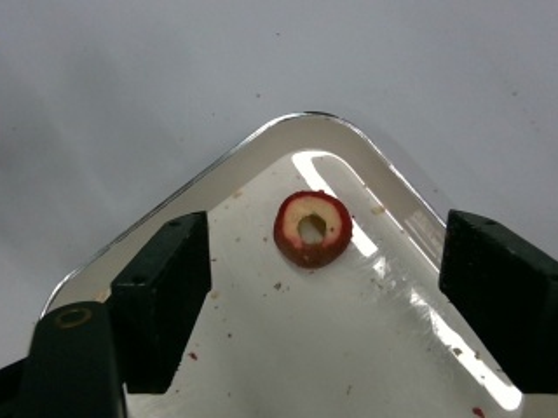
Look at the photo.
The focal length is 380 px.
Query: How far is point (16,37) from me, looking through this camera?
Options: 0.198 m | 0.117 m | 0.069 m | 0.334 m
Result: 0.198 m
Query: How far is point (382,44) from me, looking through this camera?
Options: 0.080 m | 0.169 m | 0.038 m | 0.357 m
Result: 0.169 m
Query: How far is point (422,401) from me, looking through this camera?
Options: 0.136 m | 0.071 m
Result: 0.136 m
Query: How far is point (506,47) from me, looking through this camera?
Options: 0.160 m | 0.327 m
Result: 0.160 m
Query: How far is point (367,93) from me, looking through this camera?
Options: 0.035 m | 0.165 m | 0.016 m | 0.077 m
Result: 0.165 m
